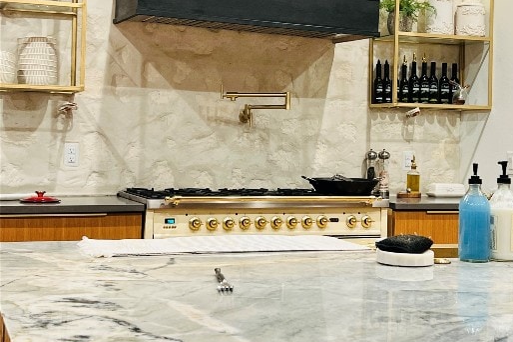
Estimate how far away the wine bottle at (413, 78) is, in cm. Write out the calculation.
Opposite edges: (414, 55), (413, 102)
Actual size ≈ 28.9 cm
Apparent size = √((414 − 413)² + (102 − 55)²) = 47 px
Focal length ≈ 850 px
Distance = focal length × actual size / apparent size = 850 × 28.9 / 47 = 522.7 cm
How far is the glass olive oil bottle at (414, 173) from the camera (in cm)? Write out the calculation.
Opposite edges: (413, 155), (413, 196)
Actual size ≈ 24.0 cm
Apparent size = 196 − 155 = 41 px
Distance = focal length × actual size / apparent size = 850 × 24.0 / 41 = 497.6 cm
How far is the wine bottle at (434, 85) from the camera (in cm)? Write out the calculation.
Opposite edges: (434, 62), (433, 104)
Actual size ≈ 25.5 cm
Apparent size = √((434 − 433)² + (104 − 62)²) = 42 px
Distance = focal length × actual size / apparent size = 850 × 25.5 / 42 = 516.1 cm
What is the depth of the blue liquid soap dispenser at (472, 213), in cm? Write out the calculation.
Opposite edges: (474, 163), (474, 262)
Actual size ≈ 27.5 cm
Apparent size = 262 − 163 = 99 px
Distance = focal length × actual size / apparent size = 850 × 27.5 / 99 = 236.1 cm
